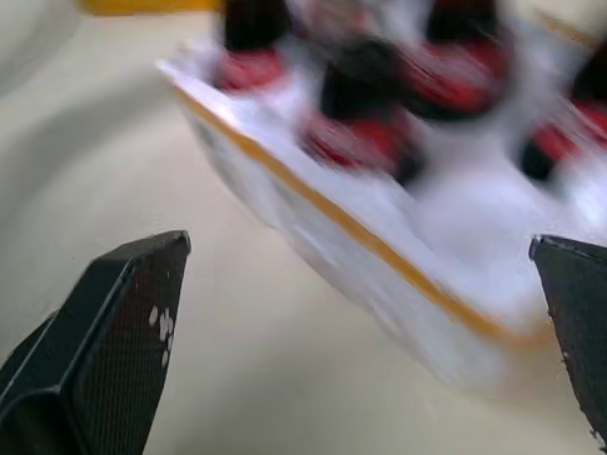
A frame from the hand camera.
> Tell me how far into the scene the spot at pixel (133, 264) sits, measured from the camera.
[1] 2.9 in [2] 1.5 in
1
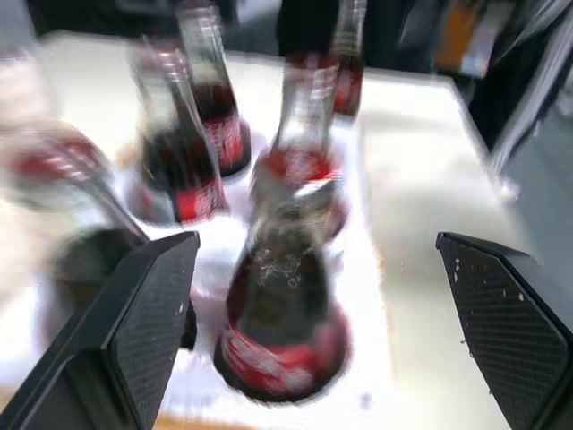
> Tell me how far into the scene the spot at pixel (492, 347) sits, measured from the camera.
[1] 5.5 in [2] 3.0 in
2
